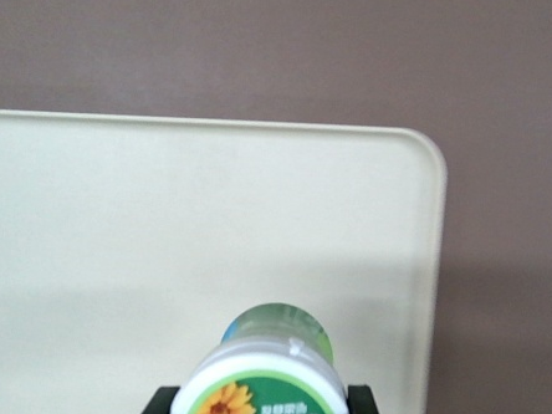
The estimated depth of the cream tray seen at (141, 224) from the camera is 356mm.
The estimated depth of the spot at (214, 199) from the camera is 352mm.
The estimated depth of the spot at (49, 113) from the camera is 352mm.
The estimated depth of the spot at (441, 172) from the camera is 337mm.
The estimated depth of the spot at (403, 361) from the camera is 350mm.
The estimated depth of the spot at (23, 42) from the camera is 354mm.
